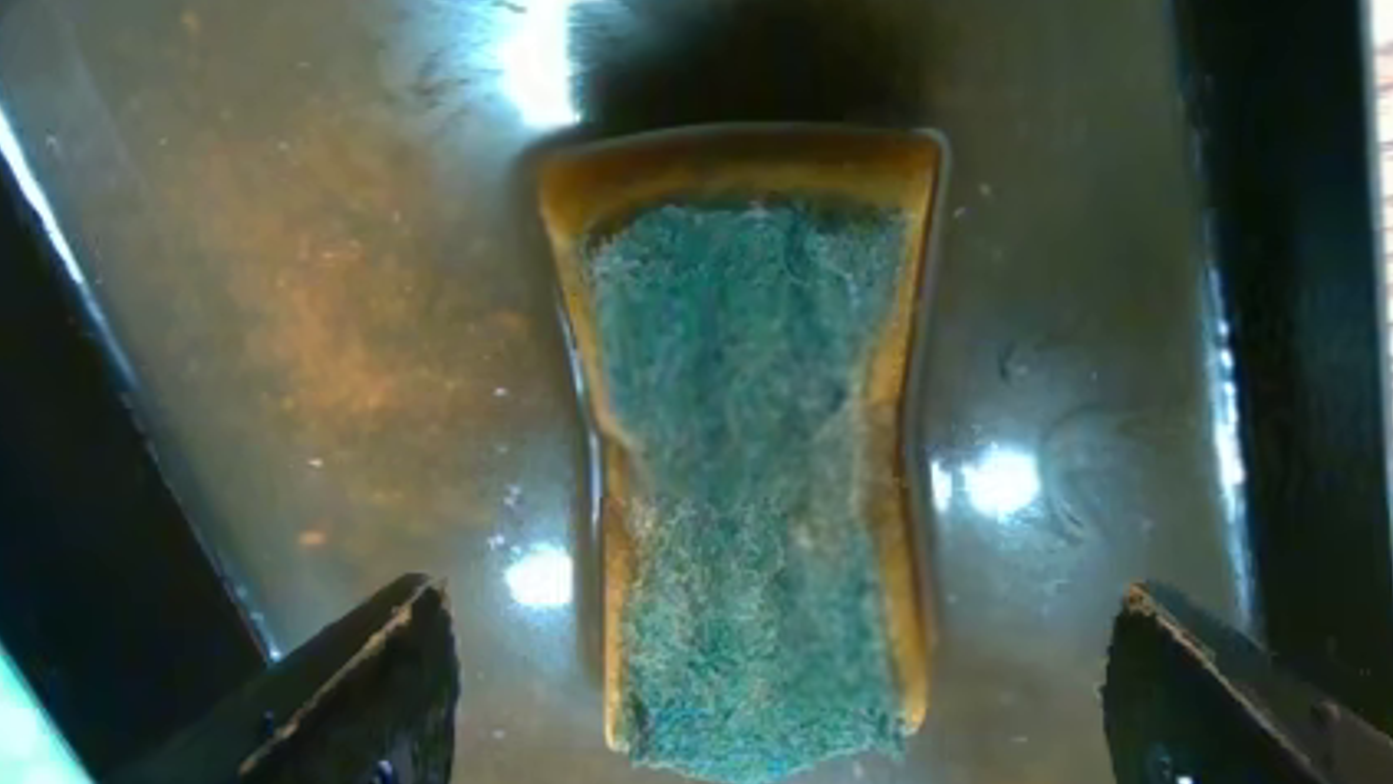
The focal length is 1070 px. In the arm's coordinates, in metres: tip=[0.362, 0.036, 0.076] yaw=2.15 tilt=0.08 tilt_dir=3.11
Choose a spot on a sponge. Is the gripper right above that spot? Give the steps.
Sponge: at (739, 232)
Where the gripper would land: (761, 369)
Gap right in the picture: about -0.003 m
Gap up in the picture: about 0.019 m
Picture right, in the arm's axes = (cos(yaw), sin(yaw)) = (cos(2.15), sin(2.15)) = (-0.547, 0.837)
Picture up, in the arm's axes = (-sin(yaw), cos(yaw)) = (-0.837, -0.547)
Move = gap right * picture right + gap up * picture up = -0.003 * (-0.547, 0.837) + 0.019 * (-0.837, -0.547) = (-0.014, -0.013) m
Target = tip + move = (0.362, 0.036) + (-0.014, -0.013) = (0.348, 0.023) m
Length of the move = sqrt((-0.014)^2 + (-0.013)^2) = 0.019 m
Lined up (within 0.02 m)? 0.019 < 0.02, so yes
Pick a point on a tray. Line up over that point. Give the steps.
Tray: at (169, 64)
Where the gripper would land: (761, 369)
Gap right in the picture: about -0.085 m
Gap up in the picture: about 0.036 m
Picture right, in the arm's axes = (cos(yaw), sin(yaw)) = (cos(2.15), sin(2.15)) = (-0.547, 0.837)
Picture up, in the arm's axes = (-sin(yaw), cos(yaw)) = (-0.837, -0.547)
Move = gap right * picture right + gap up * picture up = -0.085 * (-0.547, 0.837) + 0.036 * (-0.837, -0.547) = (0.016, -0.091) m
Target = tip + move = (0.362, 0.036) + (0.016, -0.091) = (0.378, -0.055) m
Length of the move = sqrt(0.016^2 + (-0.091)^2) = 0.092 m
Lined up to begin with (within 0.02 m)? 0.092 >= 0.02, so no
